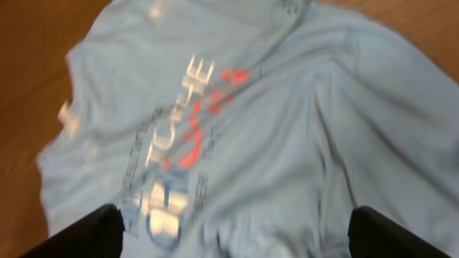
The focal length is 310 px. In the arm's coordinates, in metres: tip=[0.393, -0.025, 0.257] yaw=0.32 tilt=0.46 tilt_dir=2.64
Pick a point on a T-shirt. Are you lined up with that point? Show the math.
T-shirt: pixel (266, 116)
Spot straight below the gripper: (311, 119)
Error right in the image: about -0.051 m
Error up in the image: about 0.001 m
Image right, in the arm's axes = (cos(yaw), sin(yaw)) = (cos(0.32), sin(0.32)) = (0.949, 0.315)
Image up, in the arm's axes = (-sin(yaw), cos(yaw)) = (-0.315, 0.949)
Move = error right * image right + error up * image up = -0.051 * (0.949, 0.315) + 0.001 * (-0.315, 0.949) = (-0.049, -0.015) m
New position = tip + move = (0.393, -0.025) + (-0.049, -0.015) = (0.344, -0.040) m
Length of the move = sqrt((-0.049)^2 + (-0.015)^2) = 0.051 m
Lined up (within 0.02 m)? 0.051 >= 0.02, so no
